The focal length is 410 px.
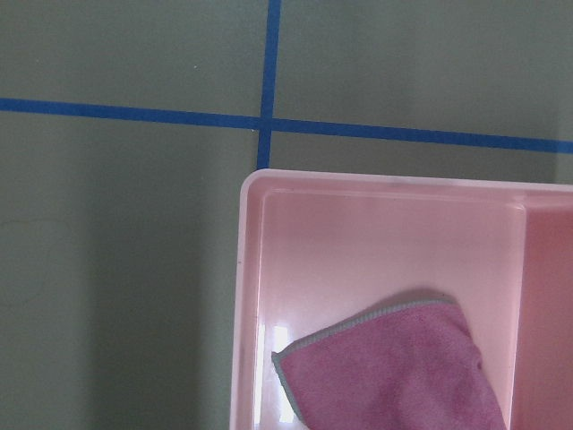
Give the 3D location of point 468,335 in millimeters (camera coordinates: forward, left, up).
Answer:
(340, -149, -100)

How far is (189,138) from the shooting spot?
33.7cm

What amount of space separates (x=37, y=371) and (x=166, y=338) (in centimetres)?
11.1

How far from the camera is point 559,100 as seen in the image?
347mm

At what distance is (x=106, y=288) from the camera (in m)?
0.340

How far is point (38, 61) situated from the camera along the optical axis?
330 mm

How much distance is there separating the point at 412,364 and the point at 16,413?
32.9 cm

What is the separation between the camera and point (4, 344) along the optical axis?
1.114ft

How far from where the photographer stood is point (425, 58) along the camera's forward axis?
1.120 ft

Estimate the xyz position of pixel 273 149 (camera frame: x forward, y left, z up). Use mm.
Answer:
(340, 12, 53)

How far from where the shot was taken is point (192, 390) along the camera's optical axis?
0.346 meters

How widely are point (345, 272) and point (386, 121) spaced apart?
130 millimetres

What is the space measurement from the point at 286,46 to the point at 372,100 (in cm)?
8.4

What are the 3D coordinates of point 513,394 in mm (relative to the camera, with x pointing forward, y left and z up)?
(355, -194, -156)

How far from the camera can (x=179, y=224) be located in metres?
0.340

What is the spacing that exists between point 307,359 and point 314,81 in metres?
0.229

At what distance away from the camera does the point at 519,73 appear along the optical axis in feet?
1.131

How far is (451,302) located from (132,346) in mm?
267
